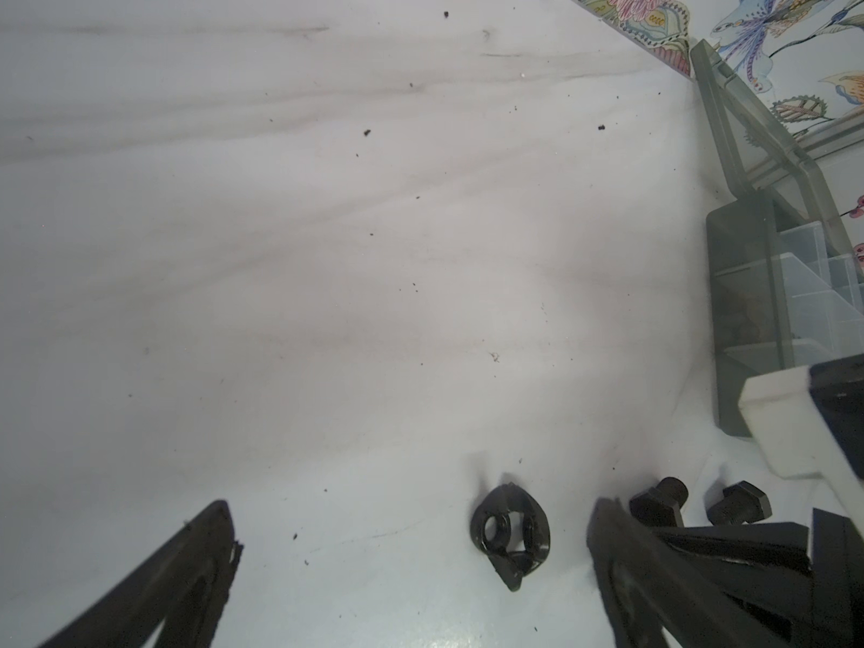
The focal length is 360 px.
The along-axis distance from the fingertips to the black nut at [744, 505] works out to 4.2 in.
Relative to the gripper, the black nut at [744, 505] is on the right.
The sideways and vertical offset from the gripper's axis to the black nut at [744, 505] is 9.1 in to the right and 5.4 in down.
